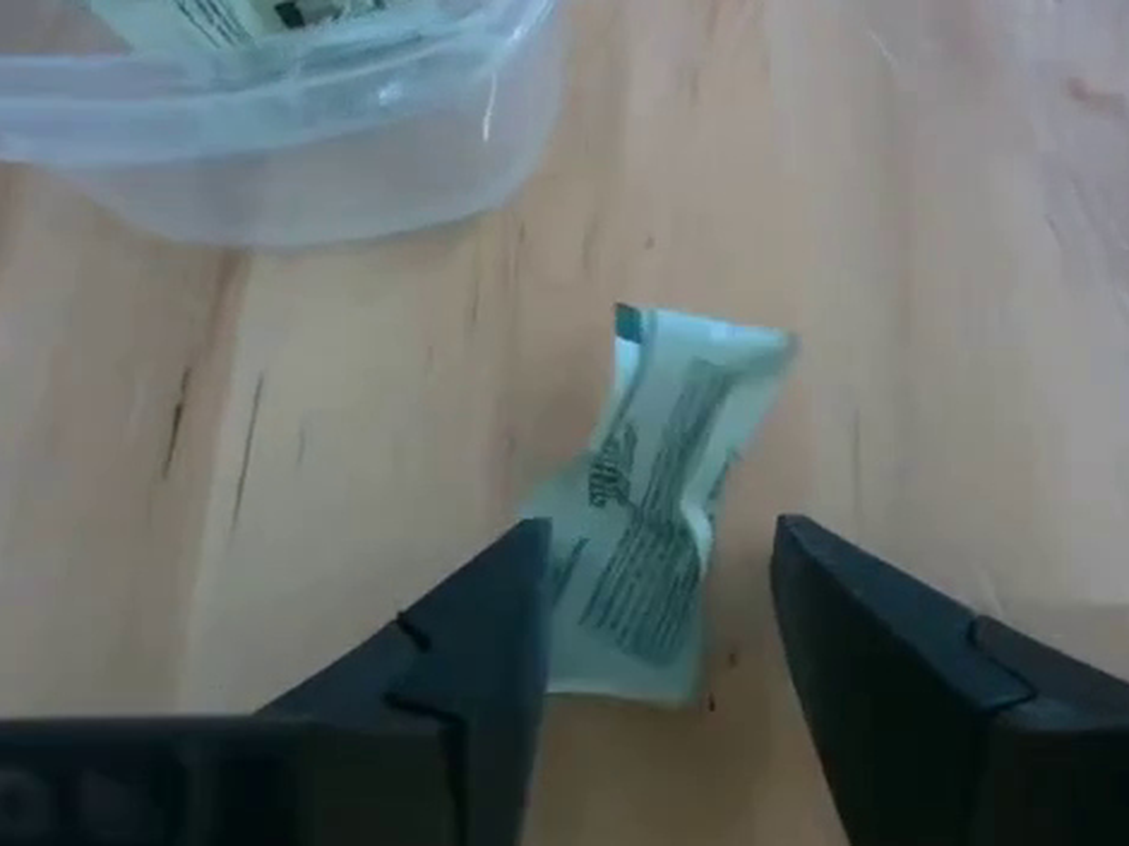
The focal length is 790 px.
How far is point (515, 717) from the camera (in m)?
0.082
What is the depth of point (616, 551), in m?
0.103
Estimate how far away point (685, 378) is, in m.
0.106
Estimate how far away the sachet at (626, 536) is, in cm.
10.4
